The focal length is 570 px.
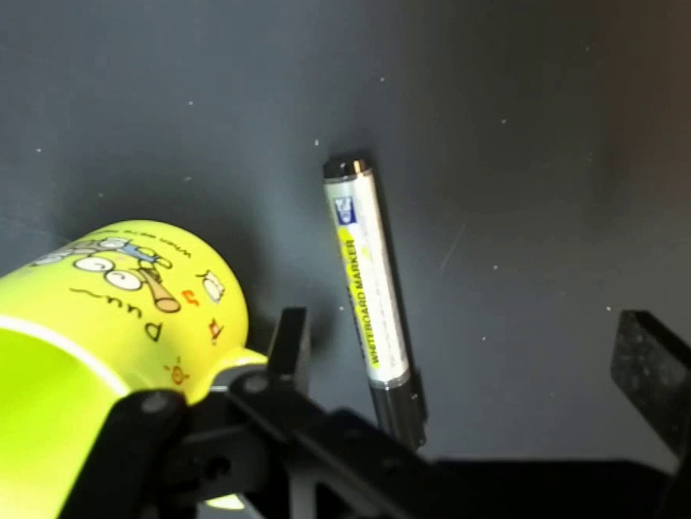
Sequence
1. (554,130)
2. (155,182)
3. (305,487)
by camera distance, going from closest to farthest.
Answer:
1. (305,487)
2. (554,130)
3. (155,182)

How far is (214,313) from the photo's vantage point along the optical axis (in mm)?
215

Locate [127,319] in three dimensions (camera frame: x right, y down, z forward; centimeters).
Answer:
(-6.6, 1.8, 17.4)

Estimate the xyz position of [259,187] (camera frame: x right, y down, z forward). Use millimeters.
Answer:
(-34, -29, 226)

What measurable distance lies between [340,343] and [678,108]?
0.515 feet

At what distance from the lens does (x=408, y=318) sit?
239 mm

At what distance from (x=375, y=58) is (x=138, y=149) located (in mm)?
98

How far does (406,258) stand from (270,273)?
5.7cm

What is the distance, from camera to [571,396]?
0.243 m

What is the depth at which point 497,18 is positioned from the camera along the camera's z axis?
0.649ft

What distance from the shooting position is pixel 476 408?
0.249 meters

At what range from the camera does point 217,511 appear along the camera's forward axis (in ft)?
0.924

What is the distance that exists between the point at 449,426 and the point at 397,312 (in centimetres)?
6.4

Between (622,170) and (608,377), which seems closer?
(622,170)

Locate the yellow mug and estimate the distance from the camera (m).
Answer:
[114,331], 0.168 m

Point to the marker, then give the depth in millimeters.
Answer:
[368, 284], 220 millimeters

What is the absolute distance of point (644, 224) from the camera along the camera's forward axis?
0.216 meters

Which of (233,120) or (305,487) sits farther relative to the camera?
(233,120)

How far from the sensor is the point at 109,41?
8.41 inches
